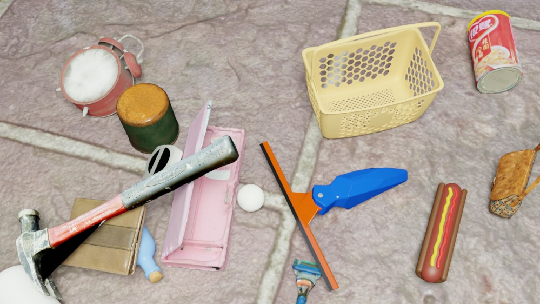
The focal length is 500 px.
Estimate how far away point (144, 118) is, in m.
0.75
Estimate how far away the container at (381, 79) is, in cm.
73.6
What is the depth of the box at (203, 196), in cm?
70.8
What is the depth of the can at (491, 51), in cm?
80.4
